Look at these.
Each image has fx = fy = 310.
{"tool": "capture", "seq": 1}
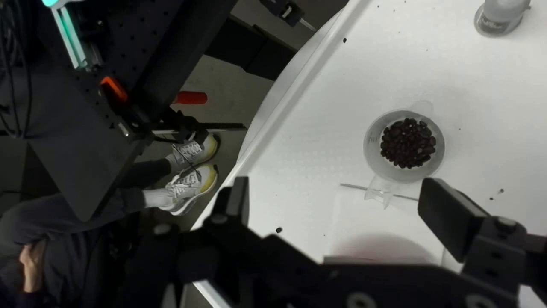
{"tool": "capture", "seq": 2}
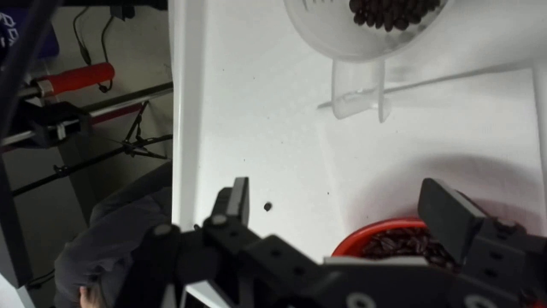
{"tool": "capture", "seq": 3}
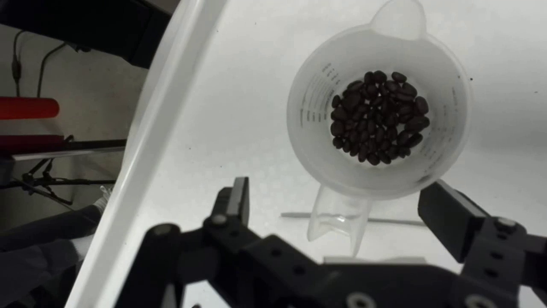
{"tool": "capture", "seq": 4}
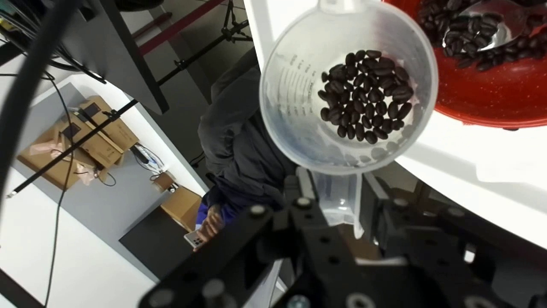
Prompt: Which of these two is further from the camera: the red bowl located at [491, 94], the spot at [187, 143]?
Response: The farther one is the spot at [187, 143].

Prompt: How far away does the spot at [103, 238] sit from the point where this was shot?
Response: Depth: 205.9 centimeters.

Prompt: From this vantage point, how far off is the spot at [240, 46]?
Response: Maybe 189.8 centimeters.

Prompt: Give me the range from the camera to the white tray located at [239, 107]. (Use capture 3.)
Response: It's roughly 26.6 centimeters from the lens.

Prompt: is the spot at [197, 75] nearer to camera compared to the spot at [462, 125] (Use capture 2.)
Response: no

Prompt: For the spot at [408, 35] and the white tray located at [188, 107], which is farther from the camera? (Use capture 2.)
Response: The white tray located at [188, 107] is deeper.

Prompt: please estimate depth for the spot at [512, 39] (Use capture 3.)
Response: Depth: 19.7 centimeters.

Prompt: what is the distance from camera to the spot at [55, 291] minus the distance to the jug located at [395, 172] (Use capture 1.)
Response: 64.6 centimeters farther.

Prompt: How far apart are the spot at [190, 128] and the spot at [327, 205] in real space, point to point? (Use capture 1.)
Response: Best guess: 22.8 centimeters.

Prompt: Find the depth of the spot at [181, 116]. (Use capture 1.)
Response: The depth is 43.3 centimeters.

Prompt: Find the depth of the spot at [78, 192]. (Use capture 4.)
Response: 192.9 centimeters from the camera.

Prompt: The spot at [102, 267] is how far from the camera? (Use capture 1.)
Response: The depth is 110.7 centimeters.

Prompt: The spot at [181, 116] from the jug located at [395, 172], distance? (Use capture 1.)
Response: That's roughly 29.6 centimeters.

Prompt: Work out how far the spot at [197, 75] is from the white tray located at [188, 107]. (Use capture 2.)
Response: I'd say 3.5 centimeters.

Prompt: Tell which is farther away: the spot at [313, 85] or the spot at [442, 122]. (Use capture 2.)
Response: the spot at [313, 85]

